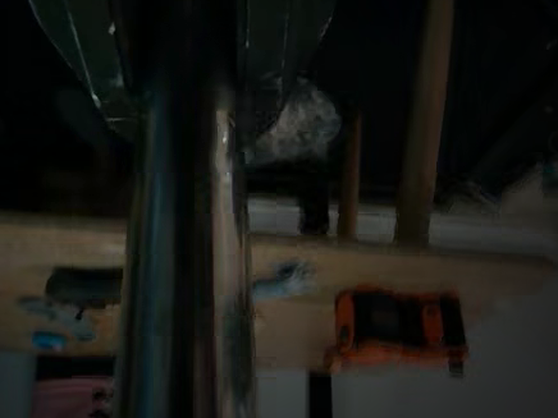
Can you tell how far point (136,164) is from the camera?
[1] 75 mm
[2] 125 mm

1

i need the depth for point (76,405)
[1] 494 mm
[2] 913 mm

2

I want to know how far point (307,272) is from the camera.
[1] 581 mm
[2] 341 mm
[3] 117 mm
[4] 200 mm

1

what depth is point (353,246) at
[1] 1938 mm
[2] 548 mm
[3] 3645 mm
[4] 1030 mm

2

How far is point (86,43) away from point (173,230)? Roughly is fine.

29 mm.

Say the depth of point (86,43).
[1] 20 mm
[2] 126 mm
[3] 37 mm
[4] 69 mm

4

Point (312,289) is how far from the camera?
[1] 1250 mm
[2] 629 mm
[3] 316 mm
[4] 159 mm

2

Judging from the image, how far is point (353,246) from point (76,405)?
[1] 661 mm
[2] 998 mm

1

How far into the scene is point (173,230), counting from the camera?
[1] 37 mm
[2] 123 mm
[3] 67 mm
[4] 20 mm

3

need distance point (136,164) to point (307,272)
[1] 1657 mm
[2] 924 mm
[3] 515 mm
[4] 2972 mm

3

